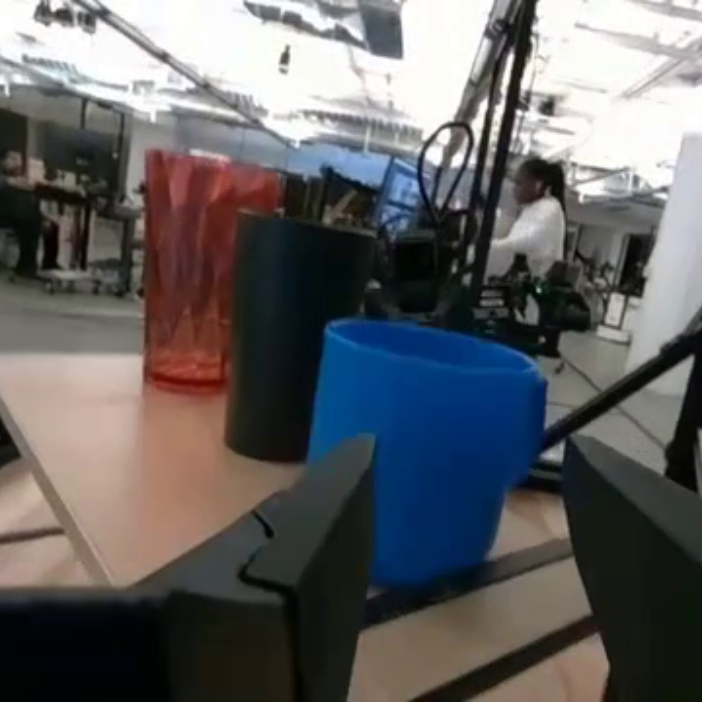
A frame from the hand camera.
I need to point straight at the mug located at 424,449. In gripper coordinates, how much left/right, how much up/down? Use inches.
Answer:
left by 0.4, down by 1.8
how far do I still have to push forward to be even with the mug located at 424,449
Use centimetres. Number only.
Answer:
9.1
